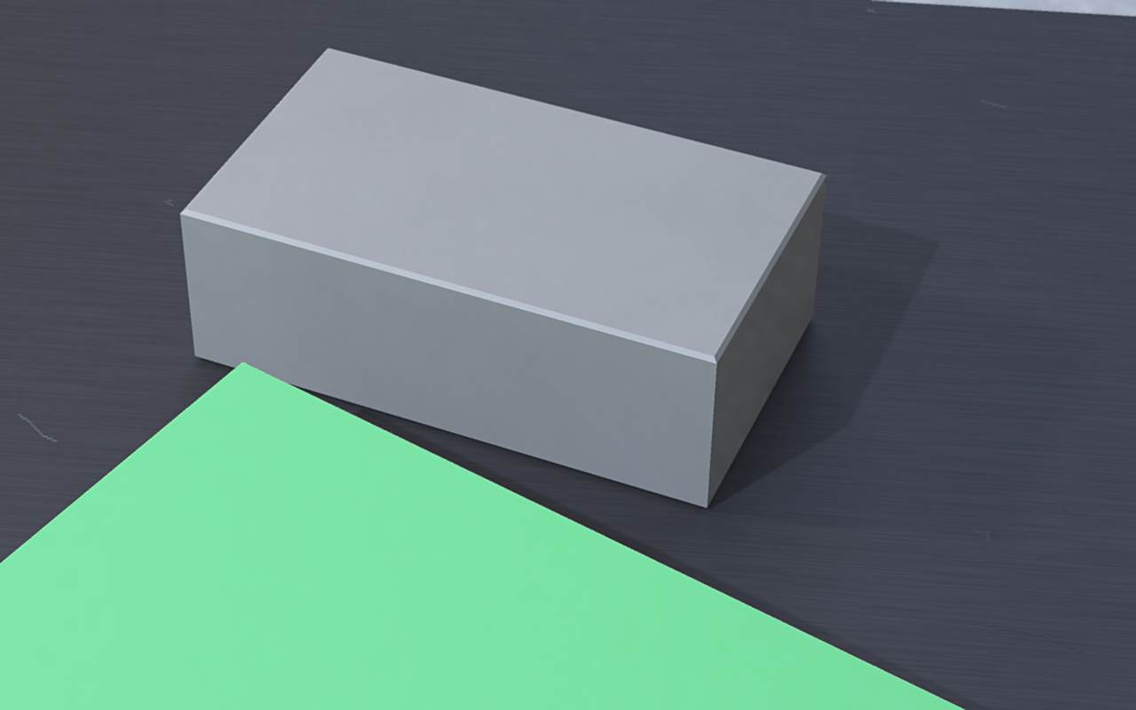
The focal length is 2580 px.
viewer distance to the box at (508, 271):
46.0 cm
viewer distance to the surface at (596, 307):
45.3 cm
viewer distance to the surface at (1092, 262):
52.3 cm
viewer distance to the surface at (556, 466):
47.4 cm
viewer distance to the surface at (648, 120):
55.8 cm
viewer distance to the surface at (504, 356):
46.2 cm
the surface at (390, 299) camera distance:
46.5 cm
